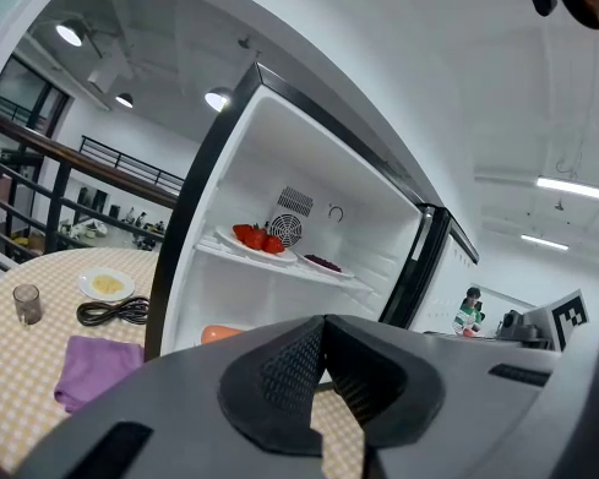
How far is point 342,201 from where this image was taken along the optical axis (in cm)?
45.7

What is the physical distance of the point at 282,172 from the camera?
14.74 inches

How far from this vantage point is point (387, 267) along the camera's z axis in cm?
36.7

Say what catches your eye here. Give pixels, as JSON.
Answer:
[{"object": "black cable", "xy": [114, 311]}, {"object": "purple cloth", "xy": [96, 365]}, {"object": "small glass", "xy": [26, 300]}]

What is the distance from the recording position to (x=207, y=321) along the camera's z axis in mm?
393

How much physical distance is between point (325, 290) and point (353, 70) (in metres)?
1.363

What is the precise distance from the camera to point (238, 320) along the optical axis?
0.433 m

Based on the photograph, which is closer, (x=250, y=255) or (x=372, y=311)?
(x=250, y=255)

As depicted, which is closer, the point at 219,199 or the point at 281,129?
the point at 281,129

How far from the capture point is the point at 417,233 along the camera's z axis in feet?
1.081

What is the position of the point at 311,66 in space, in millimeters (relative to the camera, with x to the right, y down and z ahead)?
(42, -1135, 928)

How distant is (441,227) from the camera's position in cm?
29.6

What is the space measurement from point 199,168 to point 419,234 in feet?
1.255

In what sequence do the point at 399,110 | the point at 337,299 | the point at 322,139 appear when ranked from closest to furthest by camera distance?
the point at 322,139 < the point at 337,299 < the point at 399,110

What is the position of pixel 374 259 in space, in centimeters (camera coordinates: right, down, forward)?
(17.0, 4.7, 40.2)

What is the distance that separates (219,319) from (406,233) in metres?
0.458

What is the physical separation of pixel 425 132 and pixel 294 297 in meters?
1.982

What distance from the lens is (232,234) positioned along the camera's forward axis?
0.302m
